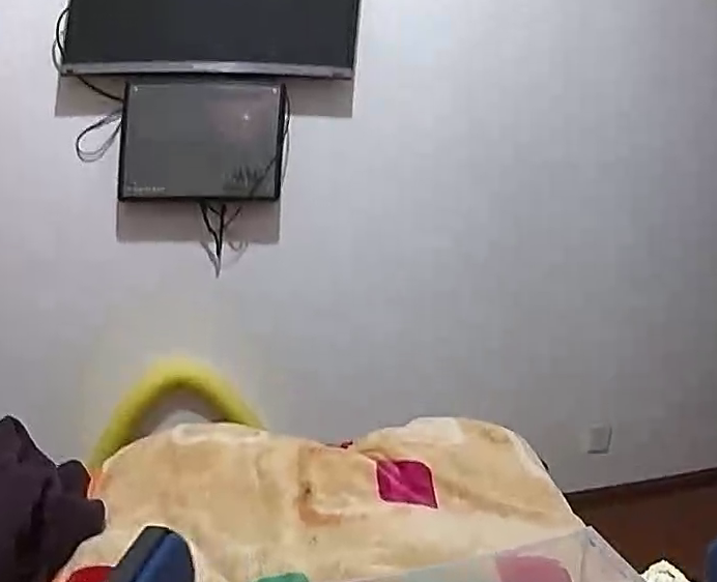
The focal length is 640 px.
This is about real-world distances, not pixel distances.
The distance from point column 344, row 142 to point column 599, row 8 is ninety centimetres.
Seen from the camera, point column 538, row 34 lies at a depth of one hundred sixty-eight centimetres.
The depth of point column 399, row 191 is one hundred sixty-five centimetres.
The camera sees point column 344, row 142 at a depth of one hundred sixty centimetres.
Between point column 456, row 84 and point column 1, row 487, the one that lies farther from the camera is point column 456, row 84.
